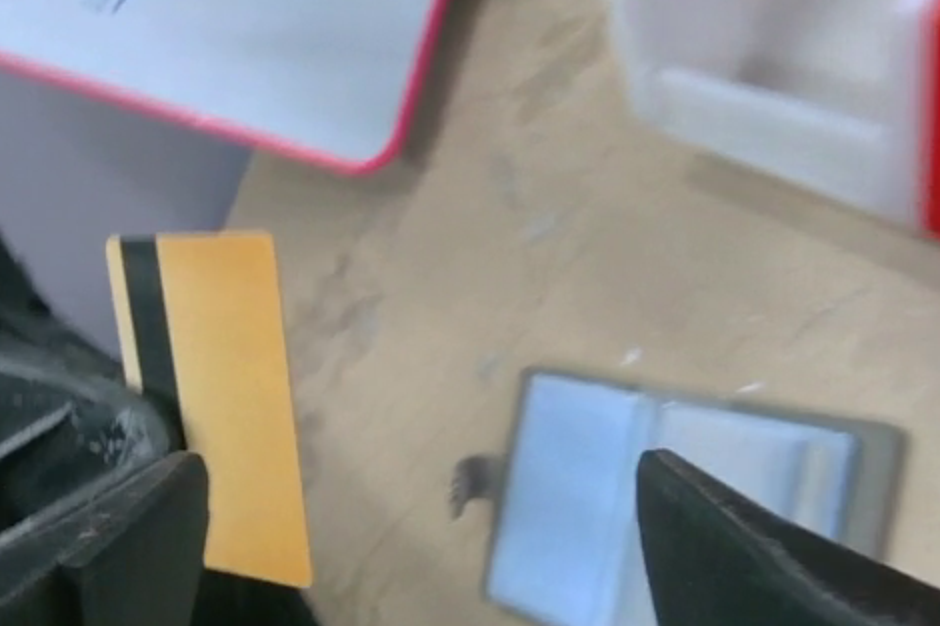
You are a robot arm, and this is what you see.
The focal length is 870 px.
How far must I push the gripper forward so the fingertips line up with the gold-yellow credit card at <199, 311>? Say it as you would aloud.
six centimetres

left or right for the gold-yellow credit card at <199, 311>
left

